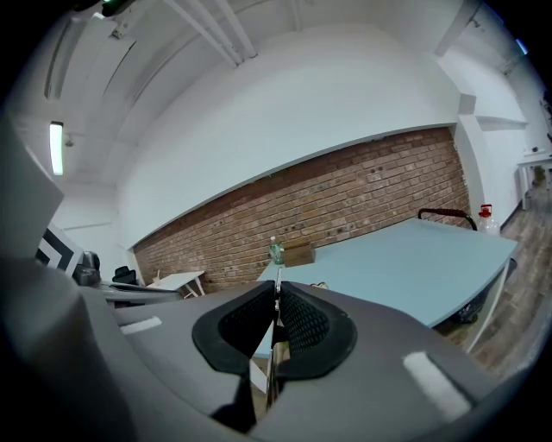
measured distance the surface at 333,106 to the surface at 247,235 ... 1222 mm
distance camera to the surface at 205,266 ... 1324 mm
camera range to the surface at 247,235 ... 1131 mm
the surface at 242,185 distance to camera ... 1014 mm
